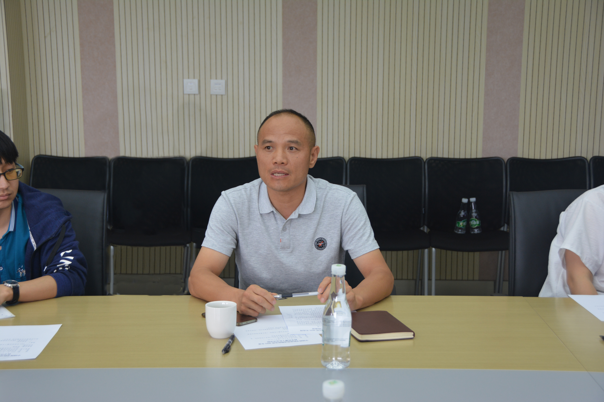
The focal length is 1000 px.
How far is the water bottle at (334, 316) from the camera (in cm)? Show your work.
Opposite edges: (338, 263), (335, 368)
Actual size ≈ 24.0 cm
Size in pixels = √((338 - 335)² + (368 - 263)²) = 105 px
Distance = focal length · actual size / size in pixels = 1000 · 24.0 / 105 = 228.6 cm
